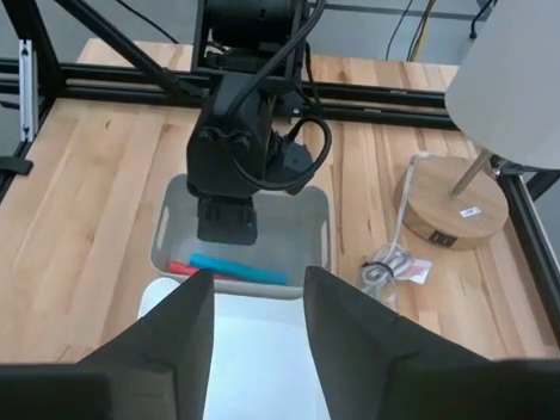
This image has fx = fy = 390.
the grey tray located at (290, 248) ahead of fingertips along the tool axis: 362 millimetres.
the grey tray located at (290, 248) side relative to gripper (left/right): Right.
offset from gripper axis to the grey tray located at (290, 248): 74 millimetres to the right; 160 millimetres down.
